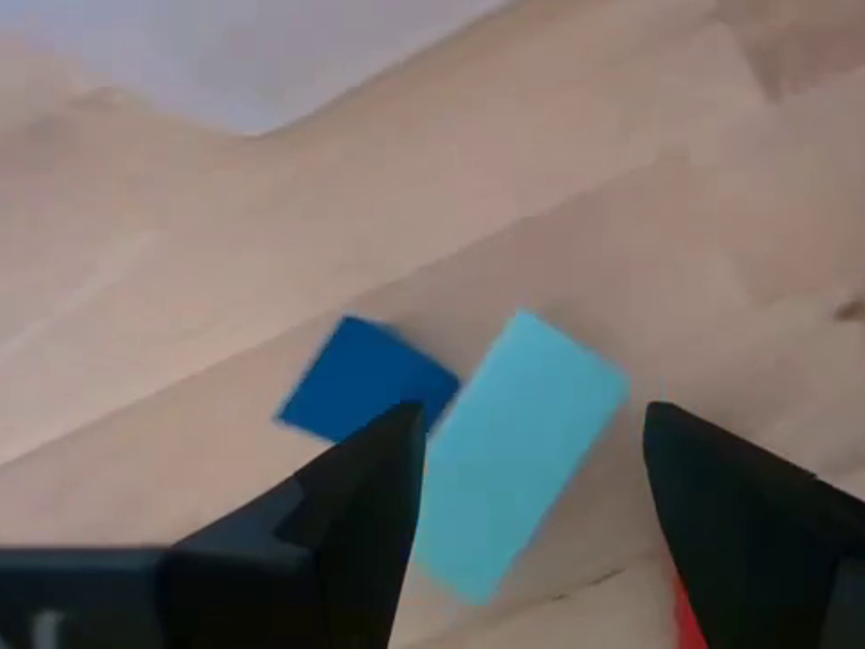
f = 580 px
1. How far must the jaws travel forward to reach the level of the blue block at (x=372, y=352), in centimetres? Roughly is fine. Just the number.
3
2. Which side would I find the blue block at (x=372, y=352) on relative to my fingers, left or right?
left
